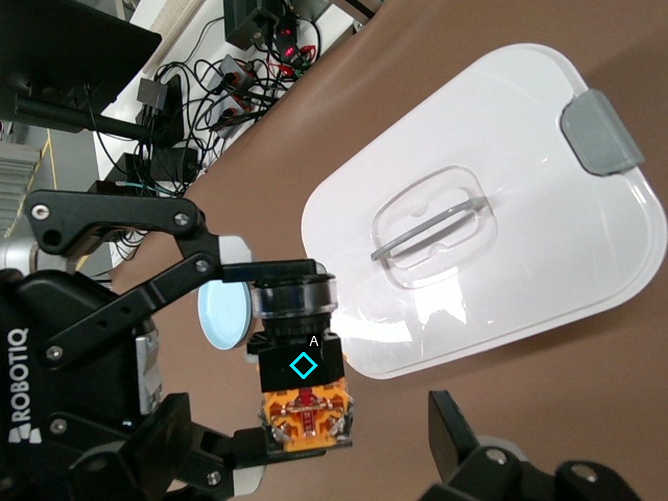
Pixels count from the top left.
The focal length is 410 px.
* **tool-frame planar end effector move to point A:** 0.4 centimetres left, then 0.6 centimetres up
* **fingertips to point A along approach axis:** 2.0 centimetres
